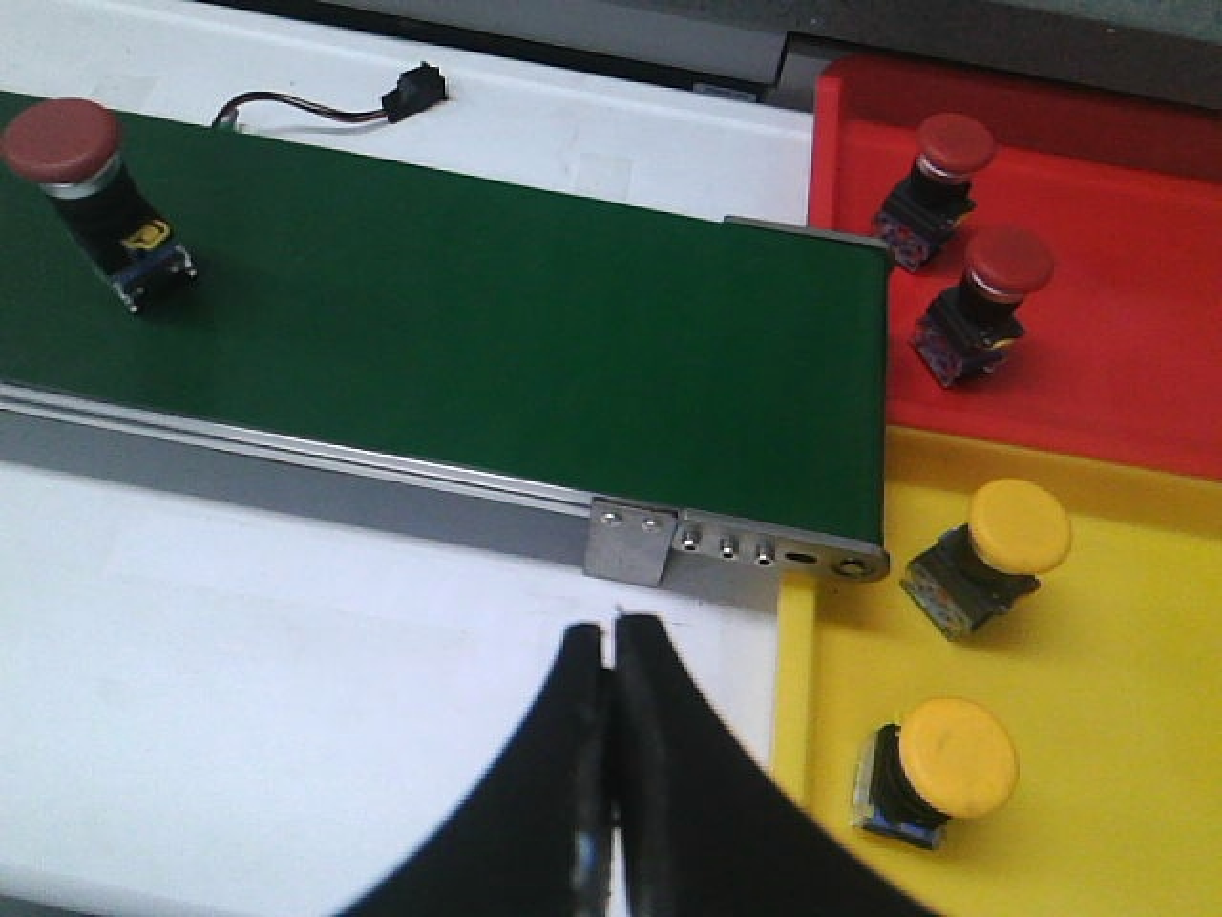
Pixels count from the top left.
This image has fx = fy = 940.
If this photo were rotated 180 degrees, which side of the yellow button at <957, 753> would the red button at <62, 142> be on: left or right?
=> right
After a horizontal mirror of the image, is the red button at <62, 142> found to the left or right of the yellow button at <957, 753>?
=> right
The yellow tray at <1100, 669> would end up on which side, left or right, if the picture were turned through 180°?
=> left
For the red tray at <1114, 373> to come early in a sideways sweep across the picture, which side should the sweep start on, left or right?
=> right
